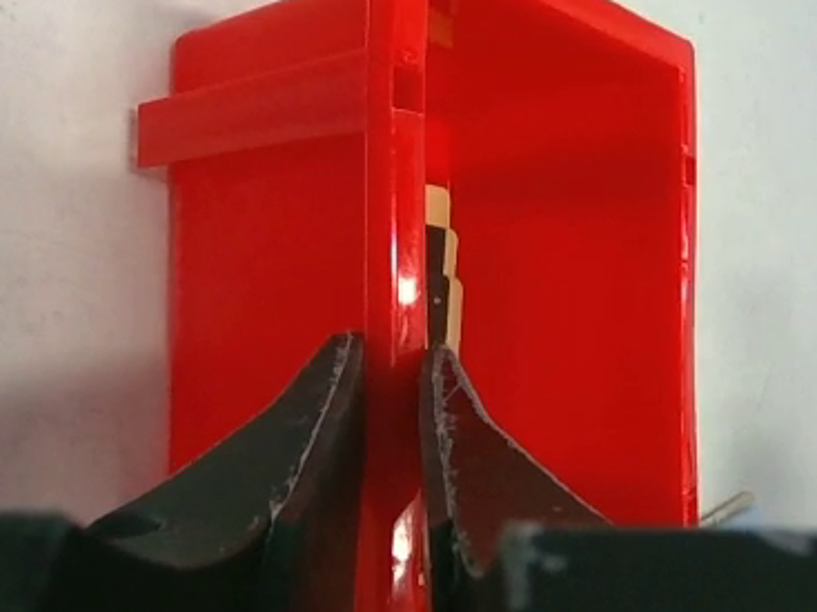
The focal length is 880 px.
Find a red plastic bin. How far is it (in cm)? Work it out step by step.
Location: (457, 67)
Edges: (173, 350), (691, 294)
Size in pixels = √((691 - 173)² + (350 - 294)²) = 521 px
Physical size ≈ 12.9 cm
Depth = focal length × physical size / size in pixels = 880 × 12.9 / 521 = 21.8 cm
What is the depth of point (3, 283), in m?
0.170
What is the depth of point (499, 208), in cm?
25.3
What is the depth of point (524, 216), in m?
0.249
